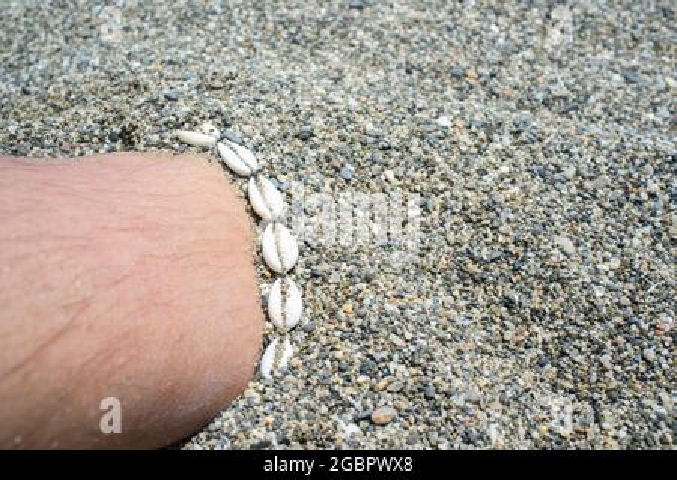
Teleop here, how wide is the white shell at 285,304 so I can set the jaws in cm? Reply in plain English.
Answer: 1.2 centimetres or so.
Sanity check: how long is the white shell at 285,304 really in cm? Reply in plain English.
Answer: My estimate is 1.8 centimetres.
